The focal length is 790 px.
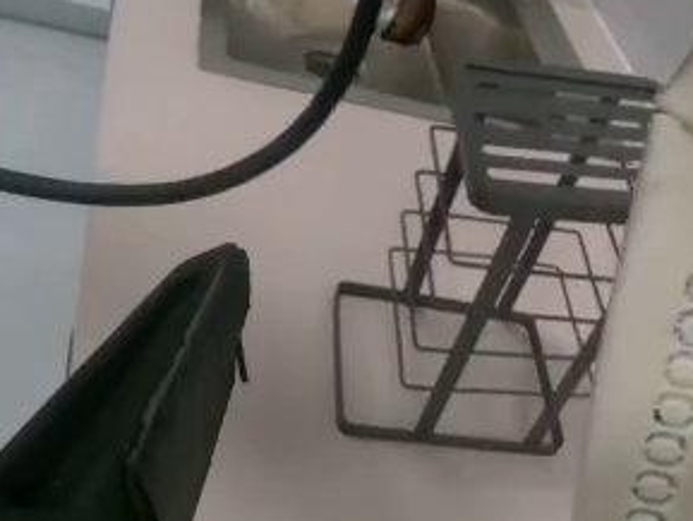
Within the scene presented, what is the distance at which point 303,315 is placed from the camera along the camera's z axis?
1.827 feet

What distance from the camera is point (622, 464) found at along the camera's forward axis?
0.145m

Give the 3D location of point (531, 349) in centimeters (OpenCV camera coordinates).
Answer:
(14.6, 6.9, 59.6)

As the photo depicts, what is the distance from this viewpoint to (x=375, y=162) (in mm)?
708

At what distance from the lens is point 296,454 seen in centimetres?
47.8

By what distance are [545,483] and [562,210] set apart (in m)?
0.238

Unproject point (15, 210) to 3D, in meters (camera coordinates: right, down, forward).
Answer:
(-0.602, -0.092, 1.597)

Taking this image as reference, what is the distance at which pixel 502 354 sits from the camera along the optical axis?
578mm

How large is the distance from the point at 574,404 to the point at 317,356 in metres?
0.197

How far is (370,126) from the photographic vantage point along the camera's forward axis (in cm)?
74.5

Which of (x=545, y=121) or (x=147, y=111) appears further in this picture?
(x=147, y=111)

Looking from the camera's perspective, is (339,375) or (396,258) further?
(396,258)

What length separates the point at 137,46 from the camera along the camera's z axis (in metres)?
0.725

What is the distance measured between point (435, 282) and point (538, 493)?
0.189m

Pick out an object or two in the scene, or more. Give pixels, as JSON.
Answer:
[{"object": "knife blade", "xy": [689, 416]}, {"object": "wire rack", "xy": [473, 320]}]

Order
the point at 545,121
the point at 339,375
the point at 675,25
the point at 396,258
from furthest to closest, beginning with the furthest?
the point at 675,25 → the point at 396,258 → the point at 339,375 → the point at 545,121

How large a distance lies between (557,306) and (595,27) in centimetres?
57.8

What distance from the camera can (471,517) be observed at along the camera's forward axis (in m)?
0.481
